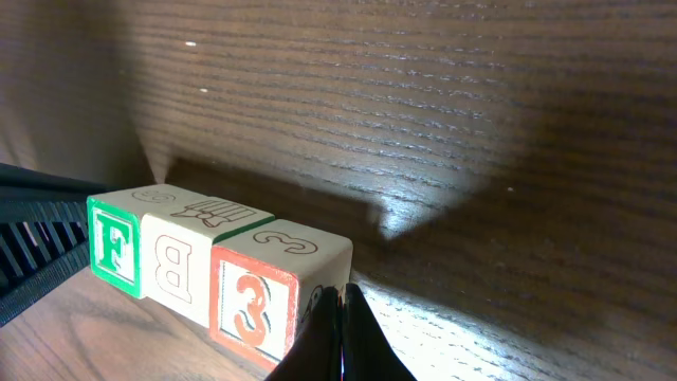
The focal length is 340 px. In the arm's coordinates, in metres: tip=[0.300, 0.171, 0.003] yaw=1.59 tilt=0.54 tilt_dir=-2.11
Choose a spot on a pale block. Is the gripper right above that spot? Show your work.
Pale block: at (286, 259)
Going straight down, the gripper lands at: (357, 292)
Gap right in the image ≈ -0.008 m
Gap up in the image ≈ 0.017 m
Image right, in the arm's axes = (cos(yaw), sin(yaw)) = (cos(1.59), sin(1.59)) = (-0.019, 1.000)
Image up, in the arm's axes = (-sin(yaw), cos(yaw)) = (-1.000, -0.019)
Move = gap right × image right + gap up × image up = -0.008 × (-0.019, 1.000) + 0.017 × (-1.000, -0.019) = (-0.017, -0.008) m
Target = tip + move = (0.300, 0.171) + (-0.017, -0.008) = (0.283, 0.163) m
Length of the move = √((-0.017)² + (-0.008)²) = 0.019 m
Lined up (within 0.02 m)? 0.019 < 0.02, so yes
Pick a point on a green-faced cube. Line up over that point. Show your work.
Green-faced cube: at (119, 207)
Going straight down, the gripper lands at: (357, 292)
Gap right in the image ≈ -0.070 m
Gap up in the image ≈ 0.025 m
Image right, in the arm's axes = (cos(yaw), sin(yaw)) = (cos(1.59), sin(1.59)) = (-0.019, 1.000)
Image up, in the arm's axes = (-sin(yaw), cos(yaw)) = (-1.000, -0.019)
Move = gap right × image right + gap up × image up = -0.070 × (-0.019, 1.000) + 0.025 × (-1.000, -0.019) = (-0.024, -0.070) m
Target = tip + move = (0.300, 0.171) + (-0.024, -0.070) = (0.276, 0.101) m
Length of the move = √((-0.024)² + (-0.070)²) = 0.074 m
Lined up already (within 0.02 m)? 0.074 ≥ 0.02, so no
